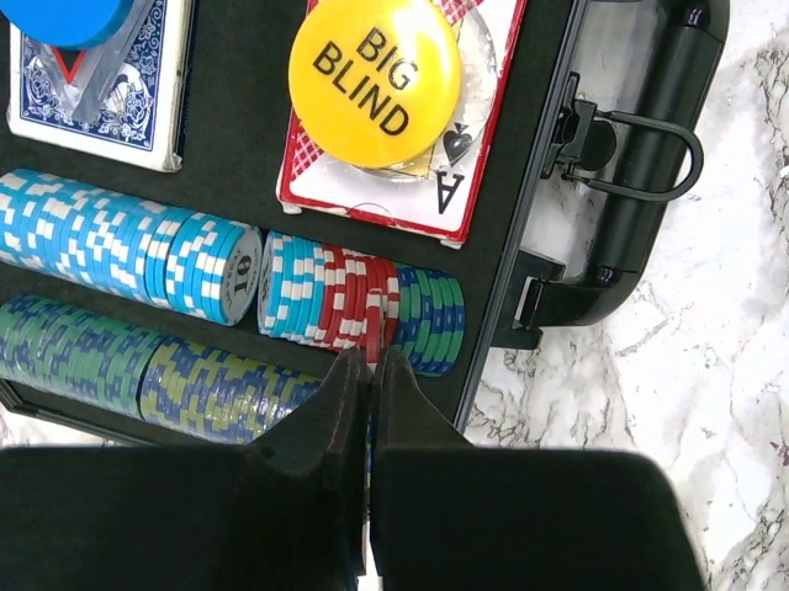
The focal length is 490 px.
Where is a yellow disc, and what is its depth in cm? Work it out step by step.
Position in the image: (376, 68)
Edges: (290, 84), (460, 84)
Size in pixels = 460 − 290 = 170 px
Actual size ≈ 4.9 cm
Distance = focal length × actual size / size in pixels = 490 × 4.9 / 170 = 14.1 cm
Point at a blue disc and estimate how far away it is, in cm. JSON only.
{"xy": [58, 24], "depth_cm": 14.8}
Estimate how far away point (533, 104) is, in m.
0.15
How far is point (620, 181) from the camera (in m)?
0.18
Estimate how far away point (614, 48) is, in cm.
19.2
